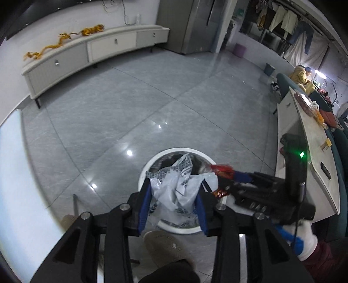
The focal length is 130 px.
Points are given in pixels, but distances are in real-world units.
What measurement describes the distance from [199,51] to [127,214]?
2.389 m

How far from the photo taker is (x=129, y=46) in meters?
1.133

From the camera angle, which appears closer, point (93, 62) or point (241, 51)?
point (93, 62)

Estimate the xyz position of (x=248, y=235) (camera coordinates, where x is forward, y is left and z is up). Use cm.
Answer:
(5.8, -4.6, -5.4)

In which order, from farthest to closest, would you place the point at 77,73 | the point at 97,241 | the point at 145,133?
the point at 77,73 → the point at 145,133 → the point at 97,241

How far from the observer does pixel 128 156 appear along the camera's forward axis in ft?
2.099

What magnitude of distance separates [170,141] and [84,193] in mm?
521

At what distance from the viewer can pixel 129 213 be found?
0.227ft

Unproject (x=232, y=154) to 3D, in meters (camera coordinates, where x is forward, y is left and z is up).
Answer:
(0.760, -0.366, -0.049)

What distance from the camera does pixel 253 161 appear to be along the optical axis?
0.768m

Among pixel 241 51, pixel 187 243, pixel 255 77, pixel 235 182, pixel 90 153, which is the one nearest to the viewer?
pixel 235 182

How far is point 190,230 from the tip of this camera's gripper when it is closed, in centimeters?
23.1

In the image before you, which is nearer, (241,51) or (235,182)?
(235,182)

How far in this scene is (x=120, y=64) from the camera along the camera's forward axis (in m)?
1.164

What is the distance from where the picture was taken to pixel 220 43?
6.408 feet

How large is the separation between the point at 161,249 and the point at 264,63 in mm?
4172

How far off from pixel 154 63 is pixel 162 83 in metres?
0.470

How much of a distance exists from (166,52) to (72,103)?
144.3 centimetres

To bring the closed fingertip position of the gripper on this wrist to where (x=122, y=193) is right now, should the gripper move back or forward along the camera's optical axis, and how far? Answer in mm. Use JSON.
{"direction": "forward", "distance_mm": 406}

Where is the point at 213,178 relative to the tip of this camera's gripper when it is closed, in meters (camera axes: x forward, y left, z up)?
(0.033, -0.053, -0.006)

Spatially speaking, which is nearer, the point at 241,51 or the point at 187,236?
the point at 187,236

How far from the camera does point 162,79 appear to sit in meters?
1.088

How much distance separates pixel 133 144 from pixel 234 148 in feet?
2.010

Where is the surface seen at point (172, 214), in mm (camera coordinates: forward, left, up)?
(112, 0, -62)

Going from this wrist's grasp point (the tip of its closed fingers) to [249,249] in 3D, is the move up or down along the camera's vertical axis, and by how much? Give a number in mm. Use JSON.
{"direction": "down", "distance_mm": 24}

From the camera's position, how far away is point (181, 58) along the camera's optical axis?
1.486 m

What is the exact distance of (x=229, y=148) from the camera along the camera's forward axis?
0.783 meters
